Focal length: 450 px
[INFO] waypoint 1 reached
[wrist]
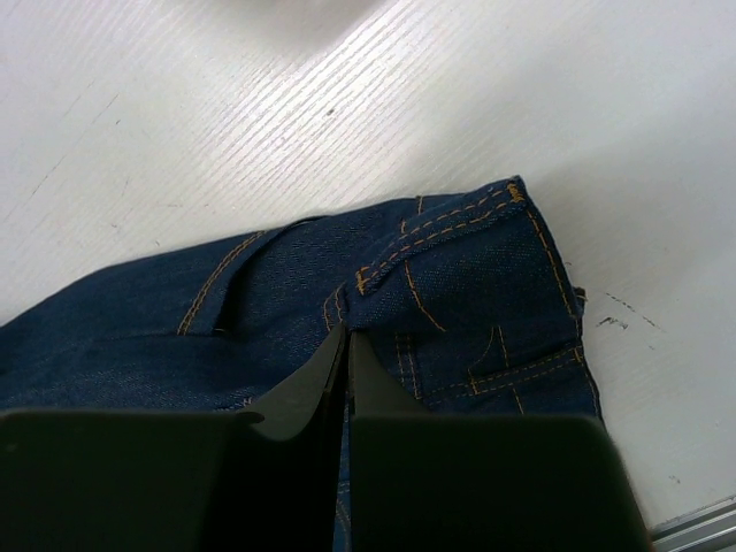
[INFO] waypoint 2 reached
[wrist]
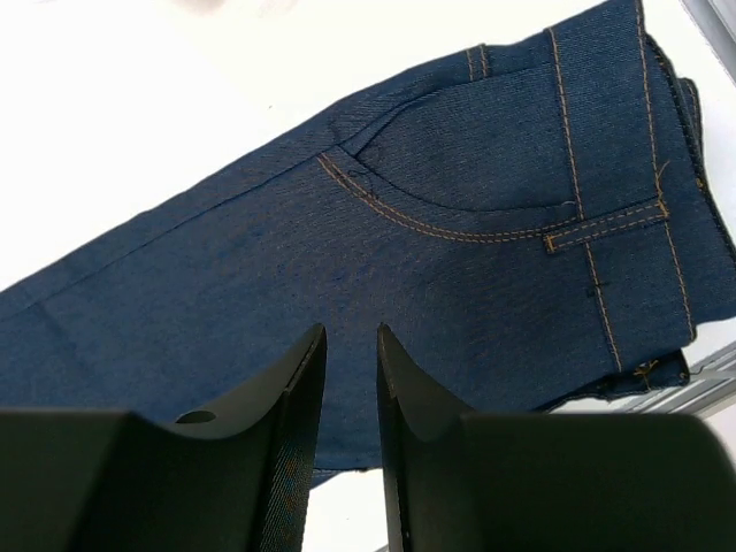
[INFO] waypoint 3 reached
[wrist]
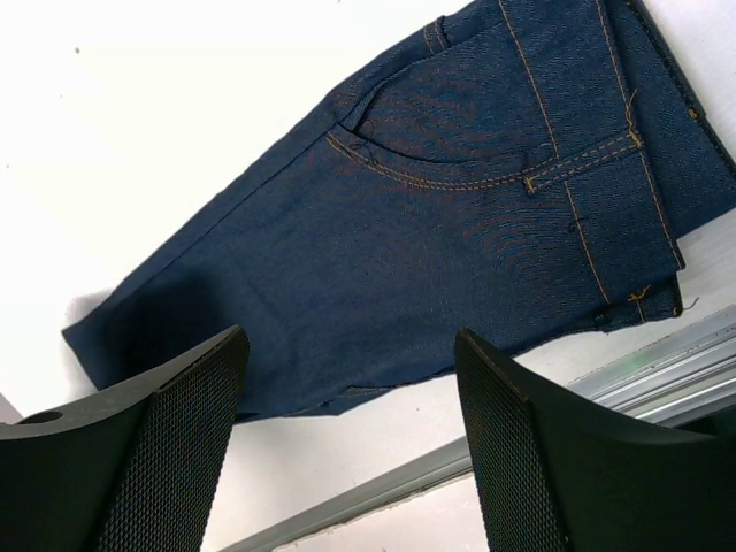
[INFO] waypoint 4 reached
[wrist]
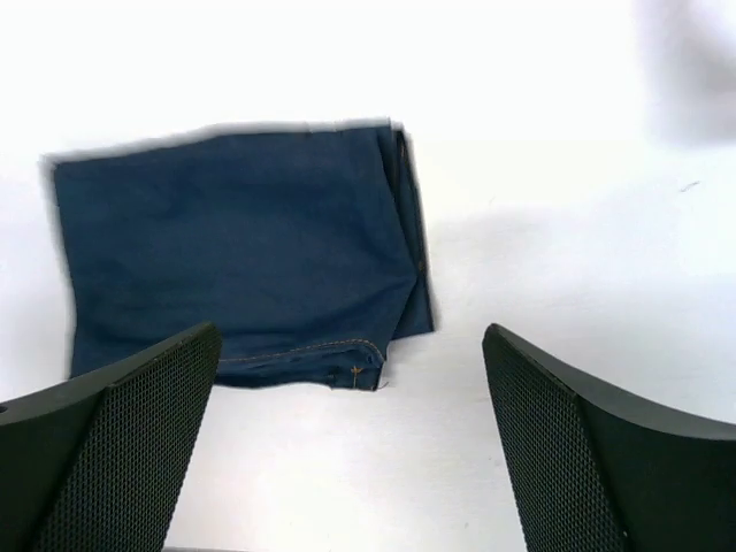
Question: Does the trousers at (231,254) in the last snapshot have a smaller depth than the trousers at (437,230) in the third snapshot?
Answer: No

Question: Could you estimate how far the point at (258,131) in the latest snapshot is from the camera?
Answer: 376 mm

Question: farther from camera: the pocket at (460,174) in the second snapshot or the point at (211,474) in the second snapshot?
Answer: The pocket at (460,174) in the second snapshot

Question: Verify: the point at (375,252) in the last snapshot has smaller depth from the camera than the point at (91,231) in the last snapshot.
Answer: Yes

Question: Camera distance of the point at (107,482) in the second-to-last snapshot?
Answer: 69 mm

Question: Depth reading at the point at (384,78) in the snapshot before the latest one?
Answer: 270 mm

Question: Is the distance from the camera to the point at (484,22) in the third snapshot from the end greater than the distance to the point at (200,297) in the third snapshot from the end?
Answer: No

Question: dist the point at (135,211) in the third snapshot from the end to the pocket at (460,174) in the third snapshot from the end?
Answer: 205 mm

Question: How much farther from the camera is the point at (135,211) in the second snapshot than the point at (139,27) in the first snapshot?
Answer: 66 mm

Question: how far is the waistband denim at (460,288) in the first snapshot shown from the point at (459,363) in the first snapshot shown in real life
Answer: 56 mm

